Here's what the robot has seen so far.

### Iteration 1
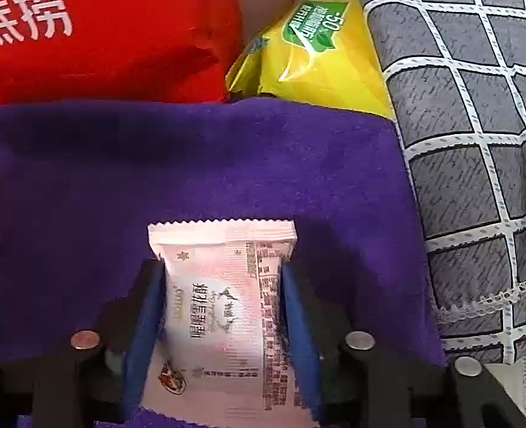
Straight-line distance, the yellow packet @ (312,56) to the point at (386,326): 5 in.

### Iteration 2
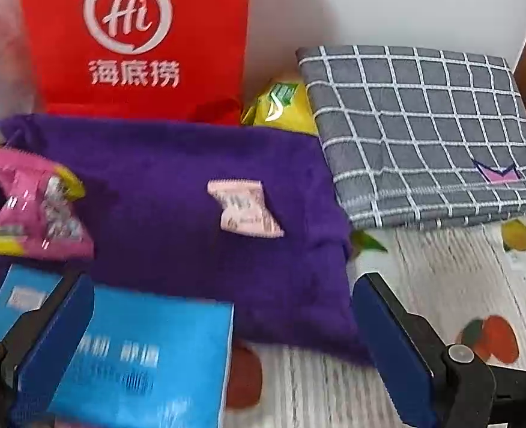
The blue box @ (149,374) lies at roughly 7 in from the camera.
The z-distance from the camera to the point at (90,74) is 13 in.
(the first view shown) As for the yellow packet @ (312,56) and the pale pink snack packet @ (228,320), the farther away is the yellow packet.
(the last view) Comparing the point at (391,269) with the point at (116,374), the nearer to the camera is the point at (116,374).
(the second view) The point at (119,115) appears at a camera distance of 15 in.
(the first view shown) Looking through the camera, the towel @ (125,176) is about 7 in away.
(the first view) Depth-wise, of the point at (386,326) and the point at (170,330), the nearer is the point at (170,330).
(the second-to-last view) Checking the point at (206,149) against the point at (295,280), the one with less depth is the point at (295,280).
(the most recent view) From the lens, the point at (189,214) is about 13 in away.
